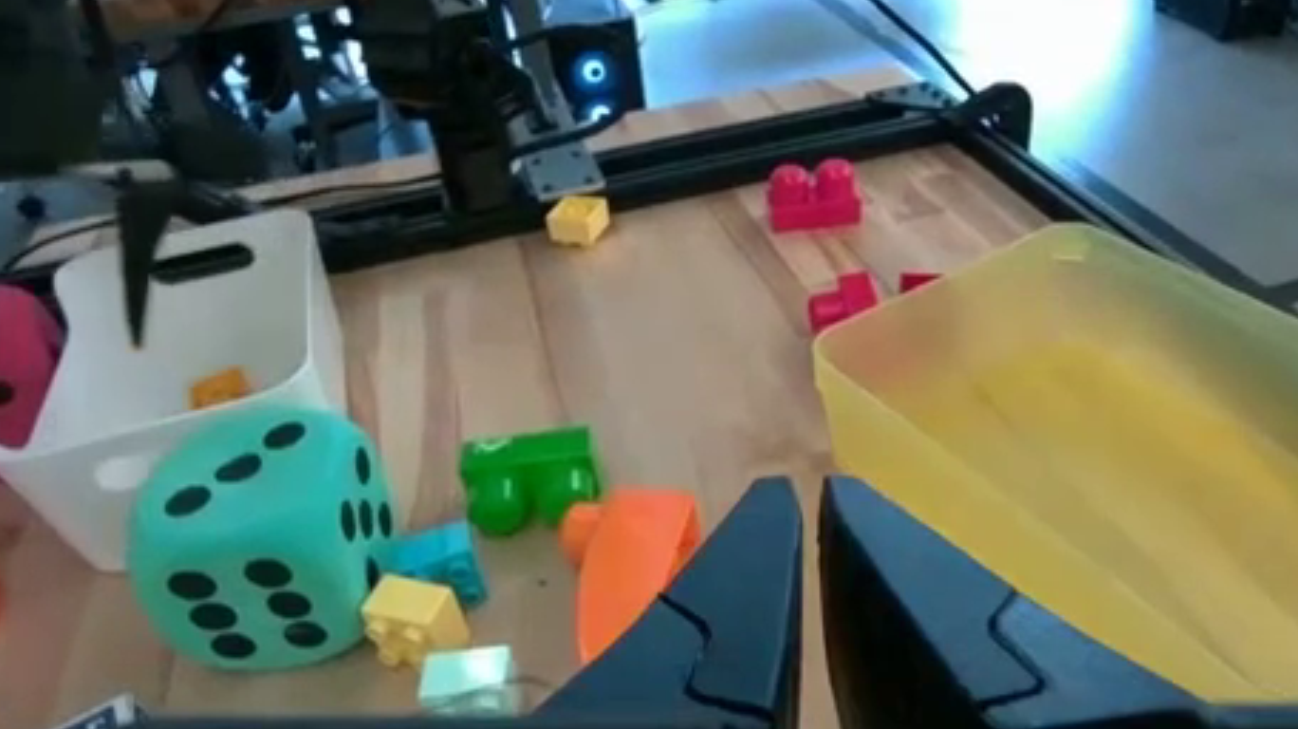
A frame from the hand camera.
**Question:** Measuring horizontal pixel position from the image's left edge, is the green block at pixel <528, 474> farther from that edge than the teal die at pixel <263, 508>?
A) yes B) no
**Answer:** A

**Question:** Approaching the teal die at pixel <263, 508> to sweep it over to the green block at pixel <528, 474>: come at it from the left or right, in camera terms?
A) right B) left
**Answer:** B

